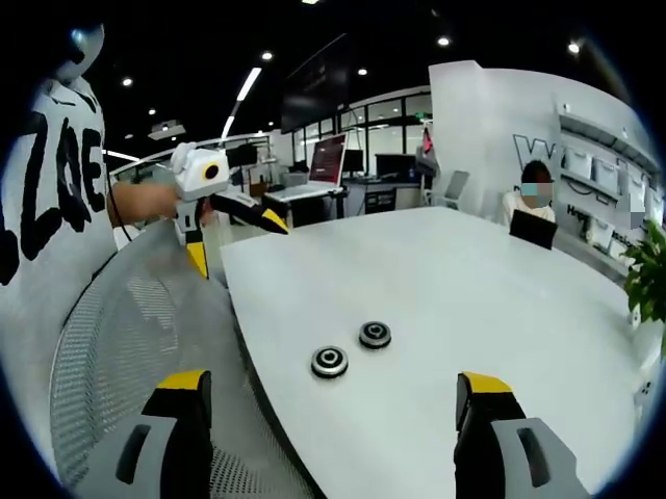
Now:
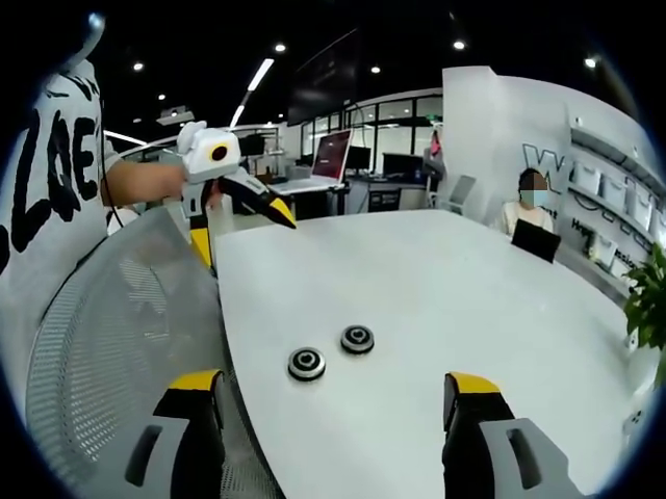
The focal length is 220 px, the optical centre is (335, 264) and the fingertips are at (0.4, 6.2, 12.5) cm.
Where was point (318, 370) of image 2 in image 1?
[341, 367]
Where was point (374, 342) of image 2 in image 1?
[391, 336]
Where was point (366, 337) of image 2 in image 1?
[383, 332]
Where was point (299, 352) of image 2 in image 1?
[322, 351]
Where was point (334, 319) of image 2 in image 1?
[346, 318]
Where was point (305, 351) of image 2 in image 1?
[327, 350]
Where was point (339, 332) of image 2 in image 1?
[357, 328]
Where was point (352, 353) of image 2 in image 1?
[371, 349]
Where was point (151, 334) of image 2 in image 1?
[163, 347]
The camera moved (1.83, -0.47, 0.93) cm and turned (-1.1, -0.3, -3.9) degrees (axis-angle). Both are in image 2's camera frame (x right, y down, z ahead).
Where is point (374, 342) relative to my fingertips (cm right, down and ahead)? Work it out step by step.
In image 1: (391, 336)
Lens distortion: too large to triangulate
Depth by eye ≈ 26.6 cm
Right of the camera ≈ 5.0 cm
Down from the camera ≈ 10.0 cm
Offset = (right, down, depth) - fingertips = (5.0, 10.0, 26.6) - (0.4, 6.2, 12.5) = (4.6, 3.8, 14.1) cm
Would the fingertips close on that exact spot? no
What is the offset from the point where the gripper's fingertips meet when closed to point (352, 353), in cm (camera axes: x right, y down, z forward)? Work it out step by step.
In image 1: (371, 349)
Lens distortion: too large to triangulate
Depth by eye ≈ 25.6 cm
Right of the camera ≈ 2.1 cm
Down from the camera ≈ 11.1 cm
Offset = (right, down, depth) - fingertips = (2.1, 11.1, 25.6) - (0.4, 6.2, 12.5) = (1.7, 4.9, 13.1) cm
Would the fingertips close on that exact spot? no
